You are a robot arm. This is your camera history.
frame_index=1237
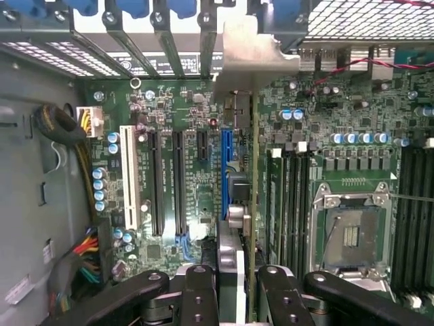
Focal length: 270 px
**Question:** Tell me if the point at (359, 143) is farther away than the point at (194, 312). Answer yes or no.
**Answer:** yes

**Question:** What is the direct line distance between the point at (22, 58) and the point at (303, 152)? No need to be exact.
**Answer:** 20 centimetres

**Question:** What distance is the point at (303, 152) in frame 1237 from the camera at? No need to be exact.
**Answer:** The point at (303, 152) in frame 1237 sits about 22 centimetres away.

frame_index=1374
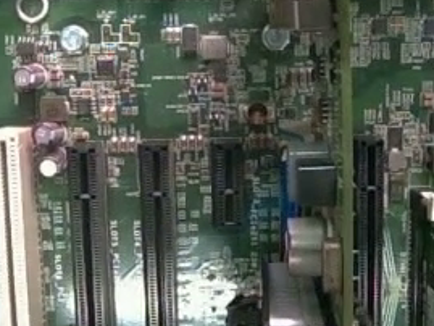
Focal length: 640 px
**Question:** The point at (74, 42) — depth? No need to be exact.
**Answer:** 18 centimetres.

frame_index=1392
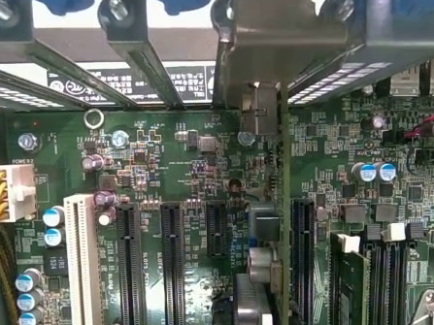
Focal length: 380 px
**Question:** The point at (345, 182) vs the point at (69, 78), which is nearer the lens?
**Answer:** The point at (69, 78), I think.

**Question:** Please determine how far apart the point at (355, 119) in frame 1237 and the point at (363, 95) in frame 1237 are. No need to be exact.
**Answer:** My estimate is 2 centimetres.

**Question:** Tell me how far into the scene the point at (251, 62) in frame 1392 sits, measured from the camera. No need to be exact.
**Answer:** Somewhere near 9 centimetres.

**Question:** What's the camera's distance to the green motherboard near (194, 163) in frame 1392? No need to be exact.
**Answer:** About 18 centimetres.

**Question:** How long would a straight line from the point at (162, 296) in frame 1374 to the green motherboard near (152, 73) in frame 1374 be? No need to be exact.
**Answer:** Close to 7 centimetres.

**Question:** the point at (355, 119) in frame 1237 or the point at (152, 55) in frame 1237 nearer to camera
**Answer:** The nearer one is the point at (152, 55) in frame 1237.

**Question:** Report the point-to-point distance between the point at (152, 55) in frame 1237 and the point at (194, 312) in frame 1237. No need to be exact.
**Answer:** My estimate is 14 centimetres.

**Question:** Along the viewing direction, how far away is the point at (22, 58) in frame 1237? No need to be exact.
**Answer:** Depth: 15 centimetres.

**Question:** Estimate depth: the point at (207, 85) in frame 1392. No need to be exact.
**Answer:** 18 centimetres or so.

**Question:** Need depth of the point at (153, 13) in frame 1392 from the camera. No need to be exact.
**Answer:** The depth is 7 centimetres.

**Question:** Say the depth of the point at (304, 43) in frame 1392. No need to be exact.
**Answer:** Close to 7 centimetres.

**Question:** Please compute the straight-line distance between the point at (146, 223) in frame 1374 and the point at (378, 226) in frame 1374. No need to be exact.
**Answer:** About 7 centimetres, straight-line.

